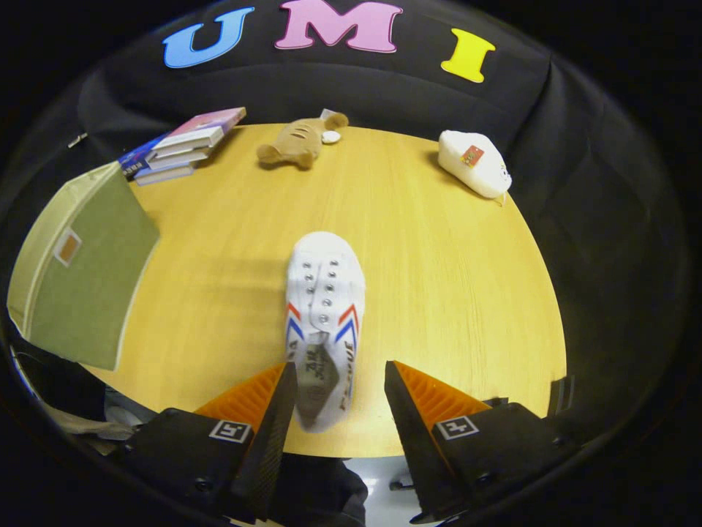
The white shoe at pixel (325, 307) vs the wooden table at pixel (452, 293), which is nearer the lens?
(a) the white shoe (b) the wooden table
a
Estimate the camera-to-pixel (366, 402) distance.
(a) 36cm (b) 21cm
b
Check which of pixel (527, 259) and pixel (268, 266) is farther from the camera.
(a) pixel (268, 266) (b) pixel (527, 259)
b
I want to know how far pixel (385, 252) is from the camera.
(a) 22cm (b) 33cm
b
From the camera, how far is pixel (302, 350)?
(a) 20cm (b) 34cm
a
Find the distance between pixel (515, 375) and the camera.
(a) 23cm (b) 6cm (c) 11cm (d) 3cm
a
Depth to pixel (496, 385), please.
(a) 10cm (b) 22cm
b
